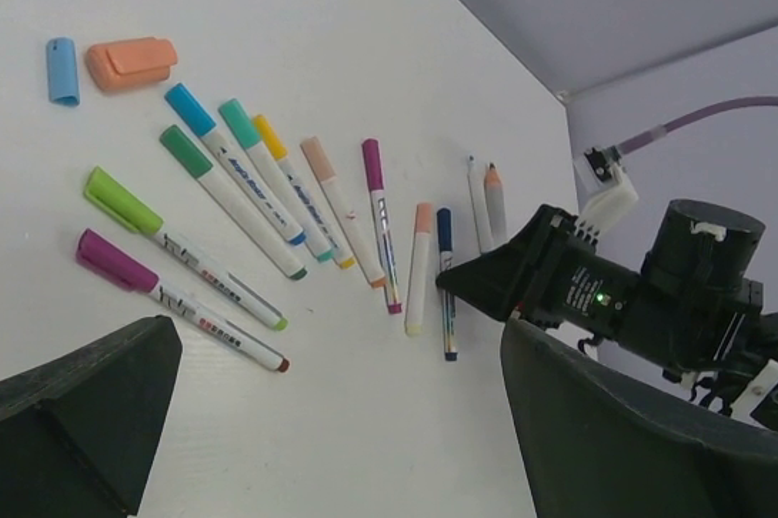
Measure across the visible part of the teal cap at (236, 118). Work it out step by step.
Actual size ≈ 3.1 cm
Opposite edges: (226, 102), (253, 145)
Apparent size = √((253 − 226)² + (145 − 102)²) = 51 px
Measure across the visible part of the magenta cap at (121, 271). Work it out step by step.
Actual size ≈ 4.0 cm
Opposite edges: (78, 242), (149, 290)
Apparent size = √((149 − 78)² + (290 − 242)²) = 86 px
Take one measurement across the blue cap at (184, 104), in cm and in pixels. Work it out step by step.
Actual size ≈ 3.0 cm
Opposite edges: (172, 89), (208, 131)
Apparent size = √((208 − 172)² + (131 − 89)²) = 55 px
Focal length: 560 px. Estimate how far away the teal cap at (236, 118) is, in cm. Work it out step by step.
Depth = focal length × actual size ÷ apparent size = 560 × 3.1 ÷ 51 = 34.0 cm
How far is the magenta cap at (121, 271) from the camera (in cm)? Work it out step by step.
Depth = focal length × actual size ÷ apparent size = 560 × 4.0 ÷ 86 = 26.0 cm
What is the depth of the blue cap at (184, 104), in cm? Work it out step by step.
Depth = focal length × actual size ÷ apparent size = 560 × 3.0 ÷ 55 = 30.5 cm
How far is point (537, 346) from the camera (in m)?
0.12
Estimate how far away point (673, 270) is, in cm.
37.3
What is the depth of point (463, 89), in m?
0.62
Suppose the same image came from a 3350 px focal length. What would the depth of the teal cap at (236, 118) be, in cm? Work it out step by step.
Depth = focal length × actual size ÷ apparent size = 3350 × 3.1 ÷ 51 = 203.6 cm
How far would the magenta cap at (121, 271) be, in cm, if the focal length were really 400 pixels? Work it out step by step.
Depth = focal length × actual size ÷ apparent size = 400 × 4.0 ÷ 86 = 18.6 cm
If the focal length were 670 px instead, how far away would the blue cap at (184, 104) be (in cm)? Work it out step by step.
Depth = focal length × actual size ÷ apparent size = 670 × 3.0 ÷ 55 = 36.5 cm
